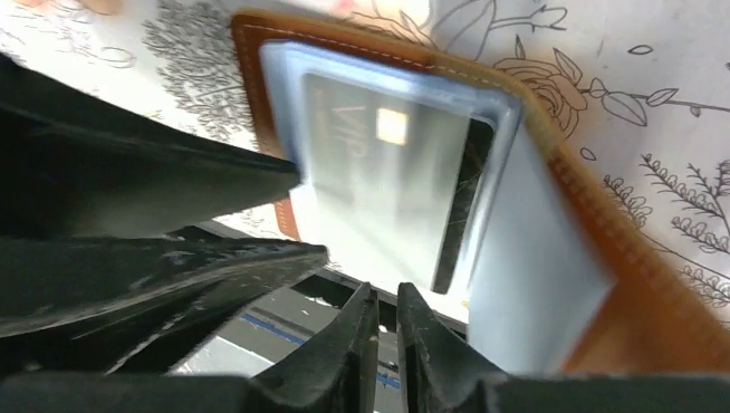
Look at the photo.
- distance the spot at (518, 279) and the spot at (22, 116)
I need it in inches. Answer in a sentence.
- The 3D distance between the spot at (518, 279) and the spot at (22, 116) comes to 5.9 inches.
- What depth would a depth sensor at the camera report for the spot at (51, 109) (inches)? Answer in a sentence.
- In this image, the depth of the spot at (51, 109) is roughly 4.6 inches.
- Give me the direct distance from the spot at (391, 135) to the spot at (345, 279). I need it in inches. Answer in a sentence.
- The spot at (391, 135) and the spot at (345, 279) are 4.0 inches apart.
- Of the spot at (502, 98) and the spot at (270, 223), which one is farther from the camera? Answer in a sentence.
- As for the spot at (270, 223) and the spot at (502, 98), the farther away is the spot at (270, 223).
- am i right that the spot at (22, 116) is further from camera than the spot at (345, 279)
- No.
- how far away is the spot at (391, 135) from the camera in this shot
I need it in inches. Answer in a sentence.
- In this image, the depth of the spot at (391, 135) is roughly 5.9 inches.
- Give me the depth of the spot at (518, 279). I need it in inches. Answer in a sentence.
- From the lens, the spot at (518, 279) is about 6.6 inches away.
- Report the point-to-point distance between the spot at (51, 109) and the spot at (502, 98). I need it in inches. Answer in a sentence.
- The spot at (51, 109) and the spot at (502, 98) sit about 4.2 inches from each other.
